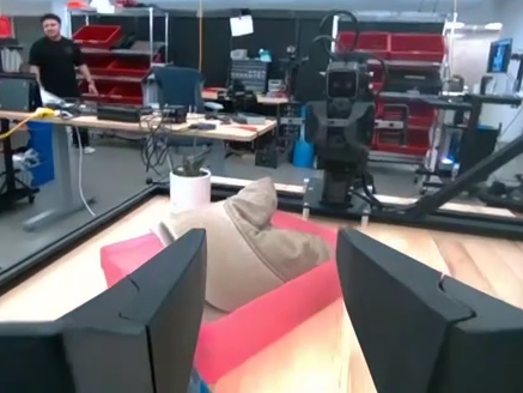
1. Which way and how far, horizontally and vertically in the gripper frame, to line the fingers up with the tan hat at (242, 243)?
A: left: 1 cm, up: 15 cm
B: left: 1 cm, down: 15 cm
B
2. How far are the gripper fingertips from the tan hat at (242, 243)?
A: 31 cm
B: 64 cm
A
